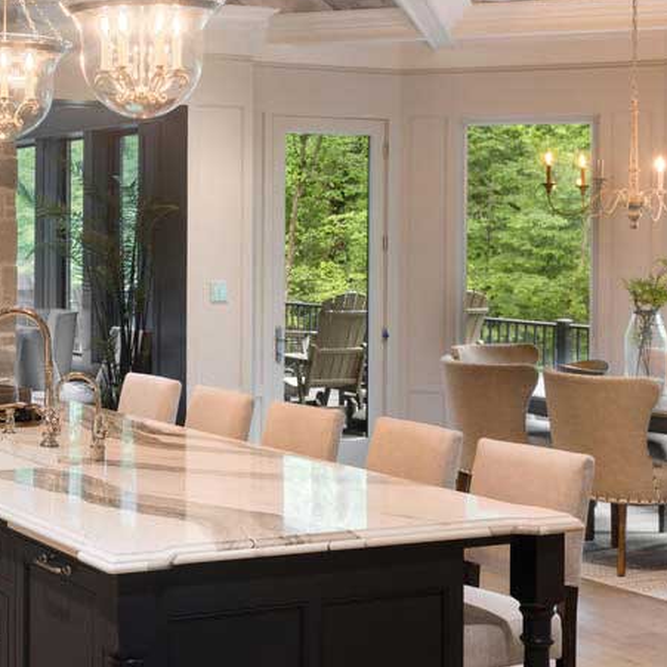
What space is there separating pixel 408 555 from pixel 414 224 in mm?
6000

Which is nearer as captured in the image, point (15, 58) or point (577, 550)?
point (577, 550)

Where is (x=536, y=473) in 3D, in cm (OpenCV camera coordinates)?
(50, 35, 354)

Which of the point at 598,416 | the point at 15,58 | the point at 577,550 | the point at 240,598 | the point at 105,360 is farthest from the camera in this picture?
the point at 105,360

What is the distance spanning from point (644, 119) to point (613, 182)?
1.39ft

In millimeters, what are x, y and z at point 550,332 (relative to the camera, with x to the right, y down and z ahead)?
(1353, -13, 8847)

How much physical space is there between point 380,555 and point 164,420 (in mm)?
2328

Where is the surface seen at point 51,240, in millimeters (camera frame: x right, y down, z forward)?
(-1824, -601, 8942)

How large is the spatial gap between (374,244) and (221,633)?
616cm

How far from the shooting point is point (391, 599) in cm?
303

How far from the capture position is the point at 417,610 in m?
3.06

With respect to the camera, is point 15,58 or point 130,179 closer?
point 15,58

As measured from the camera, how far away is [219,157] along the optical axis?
798 cm

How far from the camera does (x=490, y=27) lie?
7.97 meters

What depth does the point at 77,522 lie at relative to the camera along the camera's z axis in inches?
117

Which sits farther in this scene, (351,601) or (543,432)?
(543,432)

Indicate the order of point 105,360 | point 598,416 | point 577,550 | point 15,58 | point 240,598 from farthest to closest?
point 105,360 > point 598,416 > point 15,58 > point 577,550 > point 240,598

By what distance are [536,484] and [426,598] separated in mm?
590

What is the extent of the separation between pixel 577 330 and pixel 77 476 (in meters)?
5.63

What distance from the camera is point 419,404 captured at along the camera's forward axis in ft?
29.3

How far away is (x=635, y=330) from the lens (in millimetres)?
6950

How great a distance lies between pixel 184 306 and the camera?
7896 mm

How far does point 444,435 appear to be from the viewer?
12.6 feet
